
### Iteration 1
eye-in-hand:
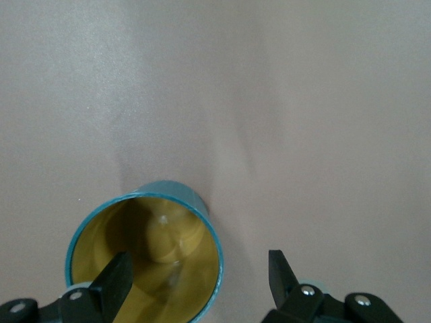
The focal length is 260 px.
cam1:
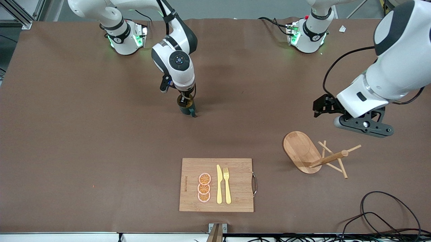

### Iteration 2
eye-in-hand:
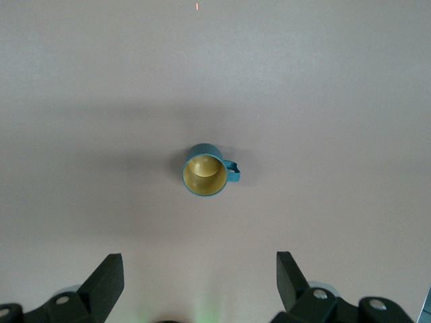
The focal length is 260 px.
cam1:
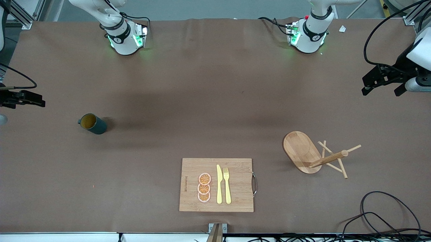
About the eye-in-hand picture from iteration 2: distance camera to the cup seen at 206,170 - 54.7 centimetres
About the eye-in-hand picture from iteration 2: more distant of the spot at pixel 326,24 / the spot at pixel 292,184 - the spot at pixel 292,184
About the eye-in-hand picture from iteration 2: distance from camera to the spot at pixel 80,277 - 62.6 centimetres
